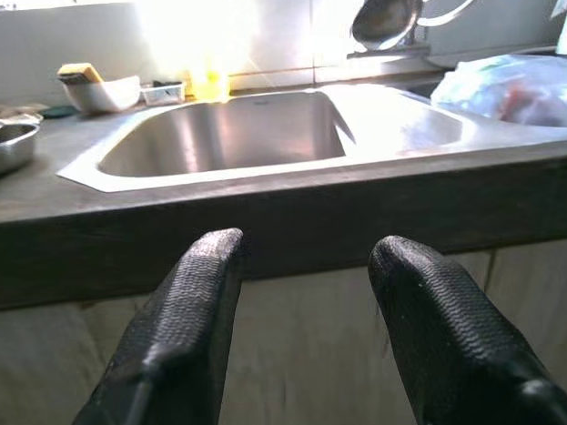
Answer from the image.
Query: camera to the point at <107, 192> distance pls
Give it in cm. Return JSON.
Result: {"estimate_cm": 30.8}
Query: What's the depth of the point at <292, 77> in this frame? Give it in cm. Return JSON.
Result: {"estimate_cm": 79.0}
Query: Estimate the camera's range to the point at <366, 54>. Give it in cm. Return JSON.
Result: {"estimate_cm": 67.8}
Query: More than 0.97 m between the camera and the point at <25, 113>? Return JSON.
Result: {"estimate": false}
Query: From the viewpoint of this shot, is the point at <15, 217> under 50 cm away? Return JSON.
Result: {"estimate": true}
